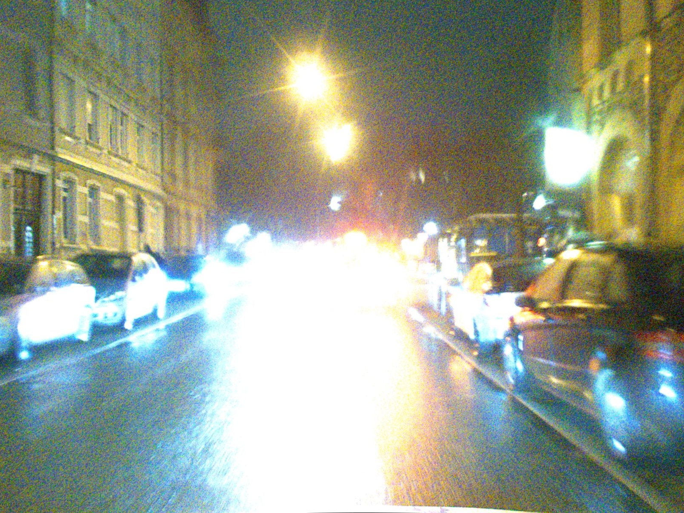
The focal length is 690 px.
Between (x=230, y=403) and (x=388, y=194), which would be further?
(x=388, y=194)

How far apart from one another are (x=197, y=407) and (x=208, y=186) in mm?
40745

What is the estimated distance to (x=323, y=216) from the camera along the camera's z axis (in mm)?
61122

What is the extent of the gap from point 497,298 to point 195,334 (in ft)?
20.7

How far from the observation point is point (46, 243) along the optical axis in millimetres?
21657

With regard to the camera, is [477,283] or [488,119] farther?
[488,119]

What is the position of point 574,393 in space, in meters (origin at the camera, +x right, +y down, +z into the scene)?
(2.18, 1.22, 6.40)

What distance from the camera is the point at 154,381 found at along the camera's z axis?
8.34m

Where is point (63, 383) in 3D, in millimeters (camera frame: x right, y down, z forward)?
(-3315, 1443, 8326)

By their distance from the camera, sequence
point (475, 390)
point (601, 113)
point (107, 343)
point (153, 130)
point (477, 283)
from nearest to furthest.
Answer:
point (475, 390) → point (477, 283) → point (107, 343) → point (601, 113) → point (153, 130)

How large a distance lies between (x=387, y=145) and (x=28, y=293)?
175ft

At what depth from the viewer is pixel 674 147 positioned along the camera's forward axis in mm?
12310

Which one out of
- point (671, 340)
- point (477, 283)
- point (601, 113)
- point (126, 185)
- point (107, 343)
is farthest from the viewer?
point (126, 185)

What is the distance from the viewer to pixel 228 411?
7.01m

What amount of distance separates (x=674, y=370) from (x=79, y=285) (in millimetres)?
10513

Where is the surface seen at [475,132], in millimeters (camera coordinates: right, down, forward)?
(6286, -5572, 32379)

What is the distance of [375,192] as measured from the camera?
205ft

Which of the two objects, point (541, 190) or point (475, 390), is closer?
point (475, 390)

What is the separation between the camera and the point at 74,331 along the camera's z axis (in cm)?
1212

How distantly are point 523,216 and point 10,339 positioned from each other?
85.2ft

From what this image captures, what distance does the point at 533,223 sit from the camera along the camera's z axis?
33167mm

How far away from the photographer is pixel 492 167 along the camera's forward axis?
32571 mm

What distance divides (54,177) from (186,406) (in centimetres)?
1726
